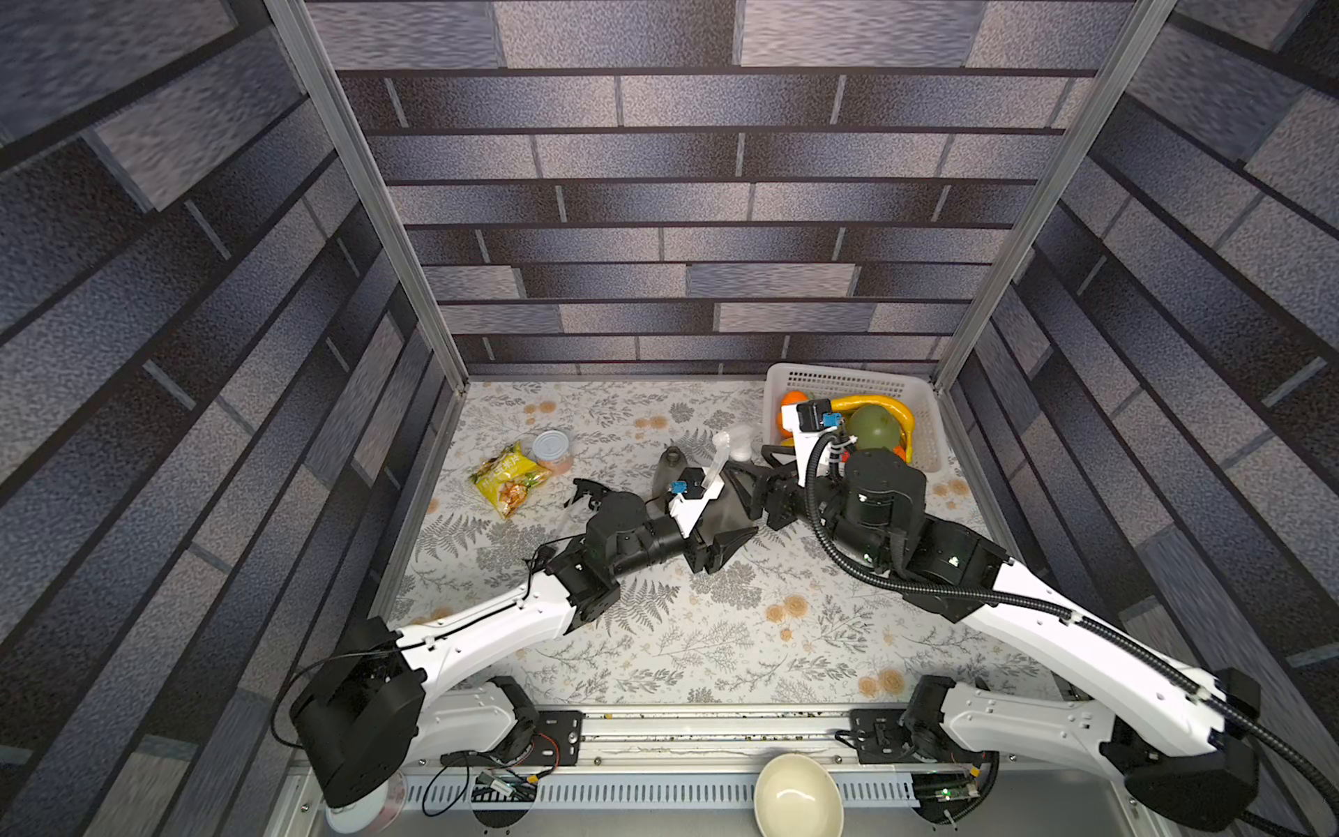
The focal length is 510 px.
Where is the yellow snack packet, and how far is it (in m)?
(506, 478), 1.007 m
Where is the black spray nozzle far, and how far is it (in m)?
(583, 487), 1.027 m
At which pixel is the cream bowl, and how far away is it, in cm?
(796, 795), 70.4 cm
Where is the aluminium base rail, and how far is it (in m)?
(826, 734), 0.771 m
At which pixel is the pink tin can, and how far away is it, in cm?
(550, 448), 102.9 cm
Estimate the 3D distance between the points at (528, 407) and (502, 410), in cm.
6.1
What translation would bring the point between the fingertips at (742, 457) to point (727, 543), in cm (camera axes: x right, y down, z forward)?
-1.9, 10.9, -0.2
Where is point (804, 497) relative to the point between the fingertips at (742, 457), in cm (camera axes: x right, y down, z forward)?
5.6, 3.8, -9.2
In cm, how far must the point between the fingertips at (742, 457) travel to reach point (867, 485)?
20.8
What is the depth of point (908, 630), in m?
0.86
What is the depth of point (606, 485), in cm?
104.1
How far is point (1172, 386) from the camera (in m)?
0.69
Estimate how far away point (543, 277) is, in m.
1.07
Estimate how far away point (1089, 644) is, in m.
0.42
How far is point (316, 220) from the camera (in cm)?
78.0
